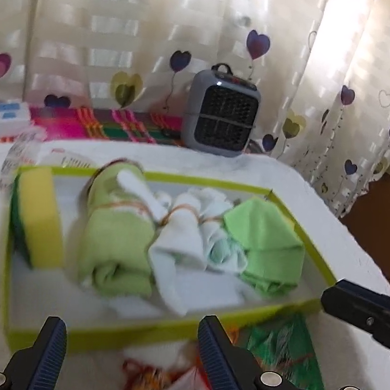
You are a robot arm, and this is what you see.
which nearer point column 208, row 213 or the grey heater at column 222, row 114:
point column 208, row 213
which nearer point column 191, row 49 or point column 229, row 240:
point column 229, row 240
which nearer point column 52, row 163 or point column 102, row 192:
point column 102, row 192
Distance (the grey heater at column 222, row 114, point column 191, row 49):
15 cm
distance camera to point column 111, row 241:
17 cm
